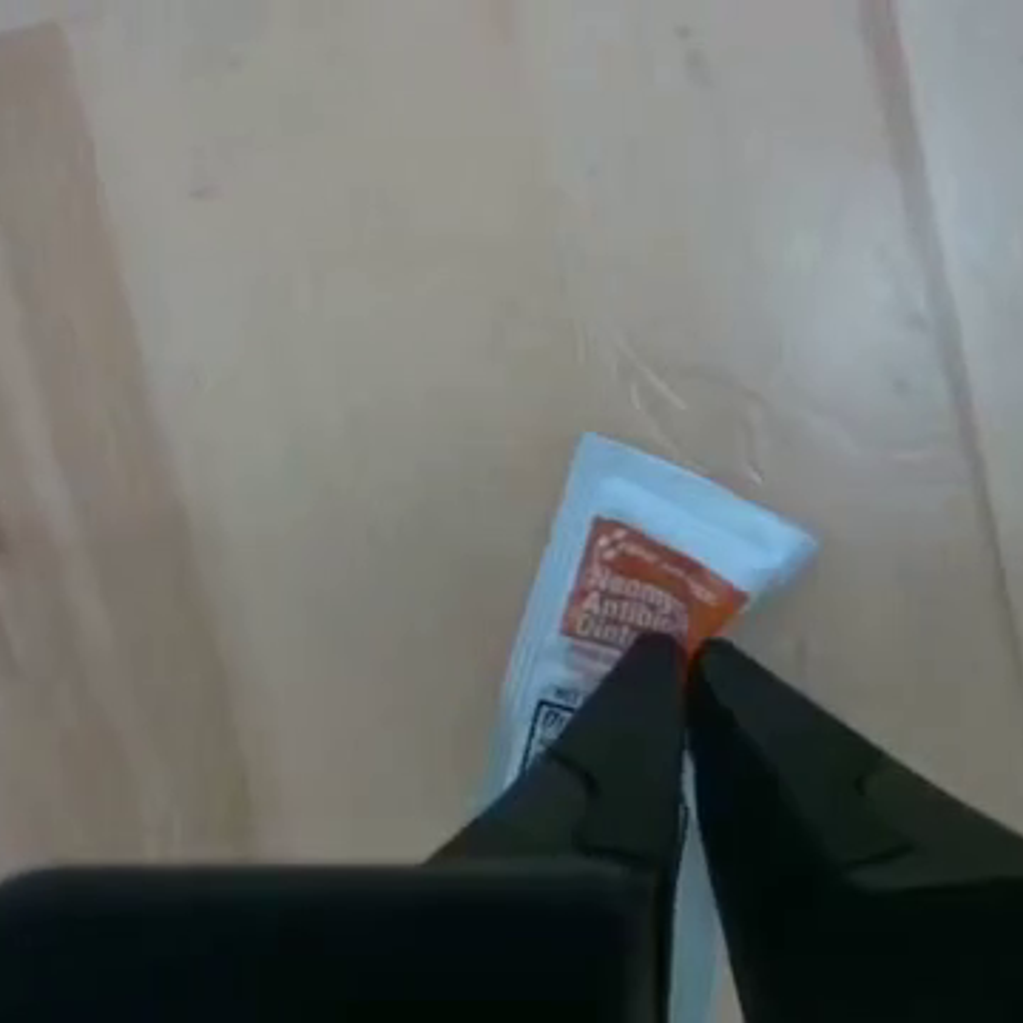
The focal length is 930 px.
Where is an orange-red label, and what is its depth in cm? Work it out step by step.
Pixel: (643, 592)
Edges: (576, 574), (725, 623)
Apparent size = sqrt((725 - 576)^2 + (623 - 574)^2) = 157 px
Actual size: about 1.7 cm
Distance from the camera = focal length * actual size / apparent size = 930 * 1.7 / 157 = 10.1 cm
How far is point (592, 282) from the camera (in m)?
0.100
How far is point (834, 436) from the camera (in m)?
0.100
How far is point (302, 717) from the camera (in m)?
0.102
